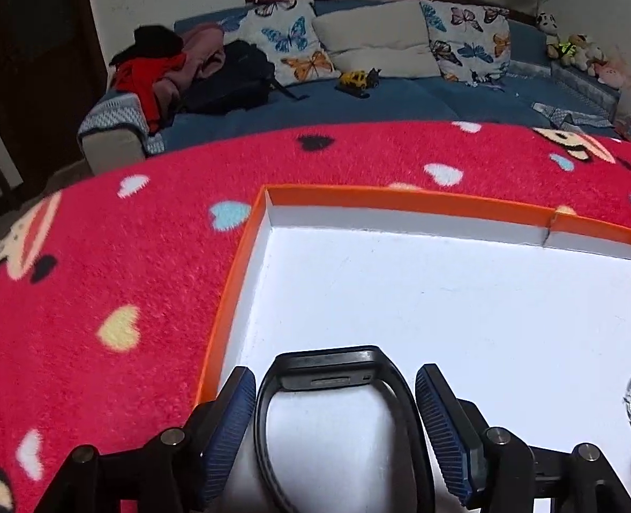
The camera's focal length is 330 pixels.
**So is the spot at pixel x=247, y=75 further from the camera than 240 centimeters, would you say? Return a boolean.**
false

**What's the depth of the spot at pixel x=62, y=230 in this frame?**
25.8 centimeters

**what's the real distance the spot at pixel x=152, y=430 to the spot at pixel x=411, y=194**
20.5 centimeters

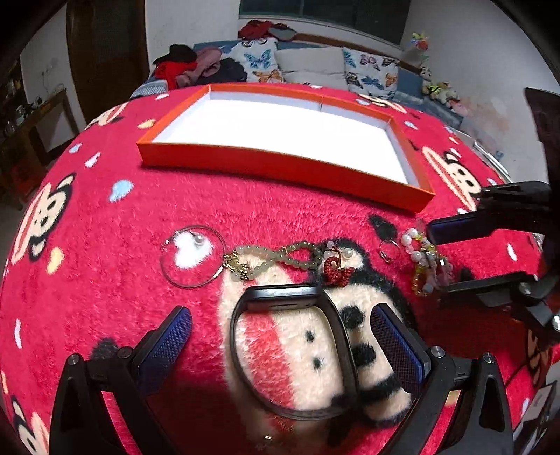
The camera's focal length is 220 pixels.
**So is the spot at pixel x=449, y=330 further from the camera than 30 centimeters, would you say? Return a boolean.**
false

**What's the depth of the spot at pixel x=423, y=125 in this frame?**
40.0 centimeters

**what's the real distance the spot at pixel x=407, y=362 to the spot at pixel x=423, y=125**
58.0 centimeters

